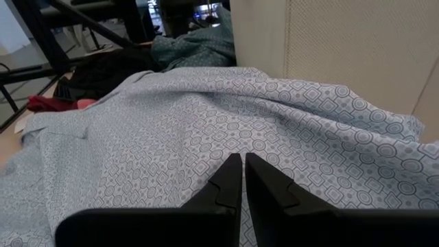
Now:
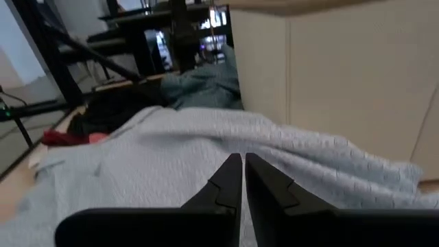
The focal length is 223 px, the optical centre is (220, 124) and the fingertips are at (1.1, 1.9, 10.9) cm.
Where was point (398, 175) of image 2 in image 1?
[401, 125]
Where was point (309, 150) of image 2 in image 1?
[307, 101]
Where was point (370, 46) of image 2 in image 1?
out of view
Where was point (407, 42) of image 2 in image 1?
out of view
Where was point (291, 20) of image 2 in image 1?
out of view
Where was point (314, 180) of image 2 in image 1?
[311, 133]
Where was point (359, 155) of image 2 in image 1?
[361, 105]
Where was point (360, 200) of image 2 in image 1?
[360, 151]
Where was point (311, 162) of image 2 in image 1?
[309, 114]
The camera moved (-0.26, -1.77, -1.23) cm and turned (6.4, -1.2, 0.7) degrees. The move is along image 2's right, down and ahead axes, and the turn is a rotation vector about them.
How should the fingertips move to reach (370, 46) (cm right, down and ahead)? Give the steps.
Match in image 1: out of view, so can't triangulate
Depth ≈ 18.7 cm
Right of the camera = (x − centre x) × depth ÷ focal length = (370 − 220) × 18.7 ÷ 223 = 12.6 cm
Down from the camera = (y − centre y) × depth ÷ focal length = (46 − 124) × 18.7 ÷ 223 = -6.5 cm
From the fingertips = (right, down, depth) − fingertips = (12.6, -6.5, 18.7) − (1.1, 1.9, 10.9) = (11.5, -8.4, 7.8) cm
Between the fingers? no
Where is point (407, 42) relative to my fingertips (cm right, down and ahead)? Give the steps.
Match in image 1: out of view, so can't triangulate
Depth ≈ 18.6 cm
Right of the camera = (x − centre x) × depth ÷ focal length = (407 − 220) × 18.6 ÷ 223 = 15.6 cm
Down from the camera = (y − centre y) × depth ÷ focal length = (42 − 124) × 18.6 ÷ 223 = -6.8 cm
From the fingertips = (right, down, depth) − fingertips = (15.6, -6.8, 18.6) − (1.1, 1.9, 10.9) = (14.5, -8.7, 7.7) cm
Between the fingers? no
